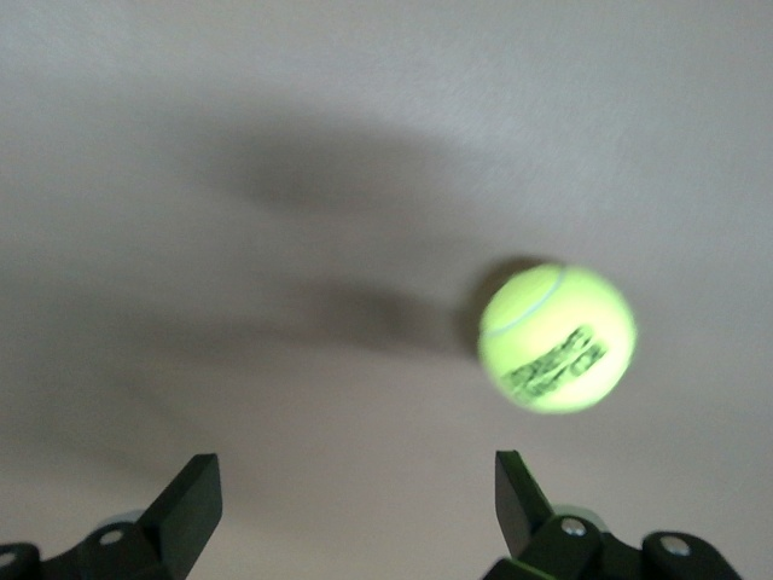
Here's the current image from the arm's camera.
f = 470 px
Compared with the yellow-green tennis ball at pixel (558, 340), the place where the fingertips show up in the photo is lower.
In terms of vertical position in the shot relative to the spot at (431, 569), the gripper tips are further up.
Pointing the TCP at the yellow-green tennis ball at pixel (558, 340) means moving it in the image up.
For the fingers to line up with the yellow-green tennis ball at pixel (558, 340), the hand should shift 79mm right.
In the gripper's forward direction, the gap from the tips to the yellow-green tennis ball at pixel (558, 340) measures 27mm.
